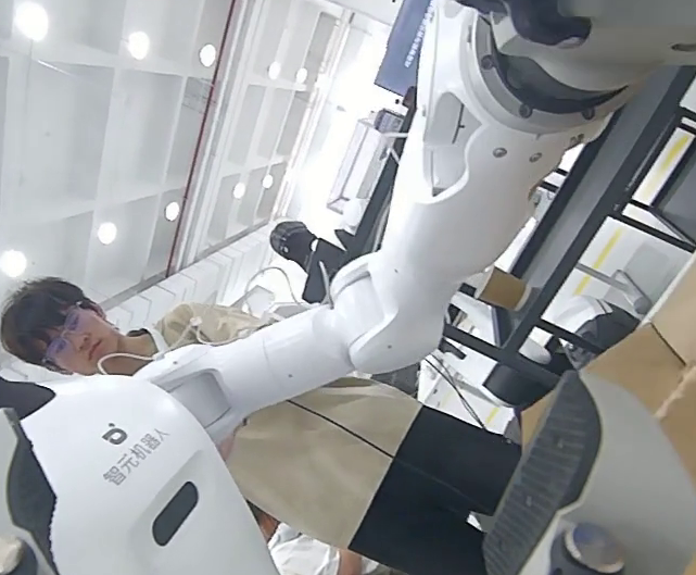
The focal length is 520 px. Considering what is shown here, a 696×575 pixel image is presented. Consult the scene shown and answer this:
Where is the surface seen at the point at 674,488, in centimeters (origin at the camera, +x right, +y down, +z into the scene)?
(4.9, 3.0, 7.8)

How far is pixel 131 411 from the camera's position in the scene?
0.45 metres

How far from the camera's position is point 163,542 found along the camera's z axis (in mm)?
381

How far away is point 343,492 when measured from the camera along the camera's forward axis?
990mm

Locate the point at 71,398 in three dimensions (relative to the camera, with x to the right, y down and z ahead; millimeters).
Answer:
(-250, 100, 444)

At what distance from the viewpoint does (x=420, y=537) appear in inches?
39.48

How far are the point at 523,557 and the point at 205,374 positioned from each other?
0.57 metres

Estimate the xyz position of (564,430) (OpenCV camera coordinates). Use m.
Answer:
(0.037, 0.025, 0.091)

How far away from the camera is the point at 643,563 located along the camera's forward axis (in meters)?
0.07

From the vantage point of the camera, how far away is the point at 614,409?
8.8cm

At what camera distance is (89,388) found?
465 millimetres

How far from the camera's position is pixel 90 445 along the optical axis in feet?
1.29

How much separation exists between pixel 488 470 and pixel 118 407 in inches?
31.71

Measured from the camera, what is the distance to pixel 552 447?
91mm
